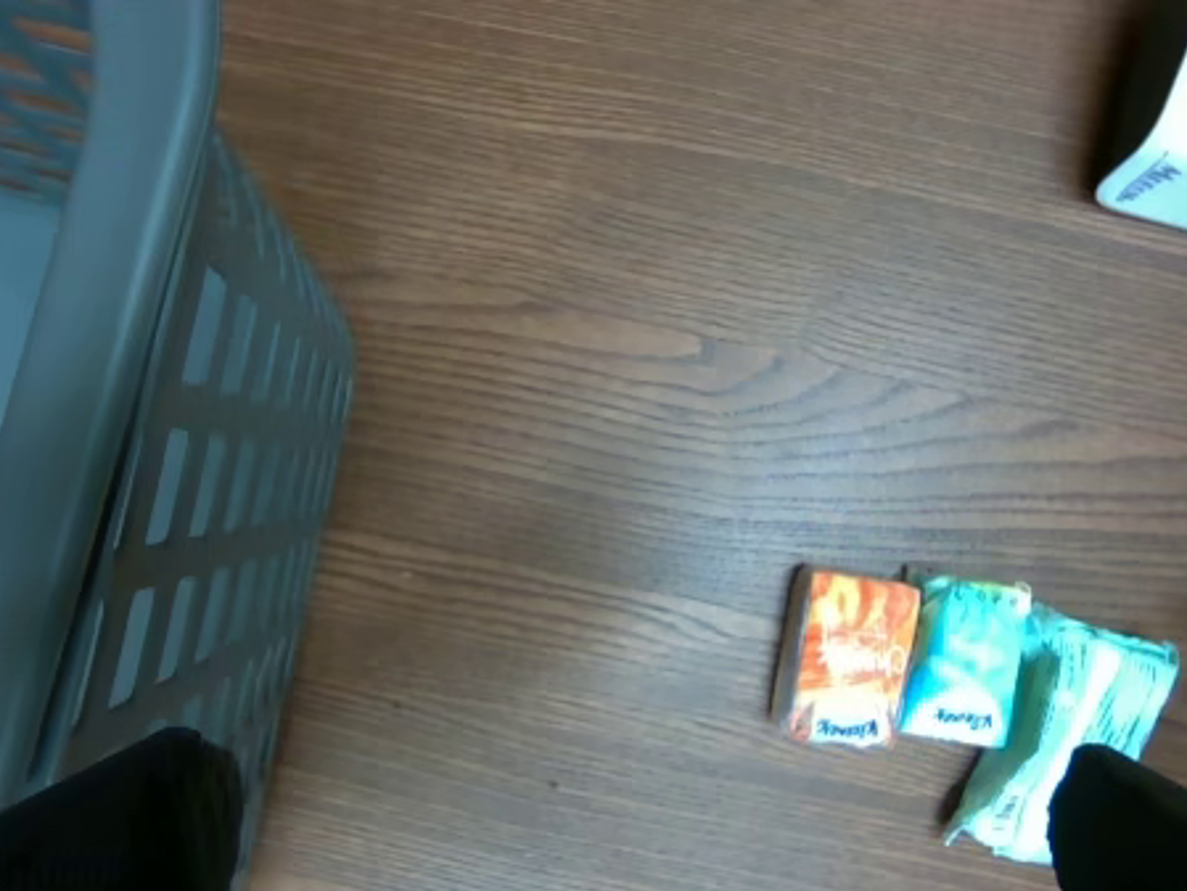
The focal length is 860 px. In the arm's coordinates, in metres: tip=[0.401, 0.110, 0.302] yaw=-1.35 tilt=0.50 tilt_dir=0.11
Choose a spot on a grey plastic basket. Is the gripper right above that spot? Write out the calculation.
Grey plastic basket: pixel (70, 339)
Where the gripper would land: (593, 578)
Gap right in the picture ≈ -0.075 m
Gap up in the picture ≈ 0.053 m
Picture right, in the arm's axes = (cos(yaw), sin(yaw)) = (cos(-1.35), sin(-1.35)) = (0.219, -0.976)
Picture up, in the arm's axes = (-sin(yaw), cos(yaw)) = (0.976, 0.219)
Move = gap right × picture right + gap up × picture up = -0.075 × (0.219, -0.976) + 0.053 × (0.976, 0.219) = (0.035, 0.085) m
Goal = tip + move = (0.401, 0.110) + (0.035, 0.085) = (0.436, 0.195) m
Distance to move = √(0.035² + 0.085²) = 0.092 m
Lined up (within 0.02 m)? 0.092 ≥ 0.02, so no
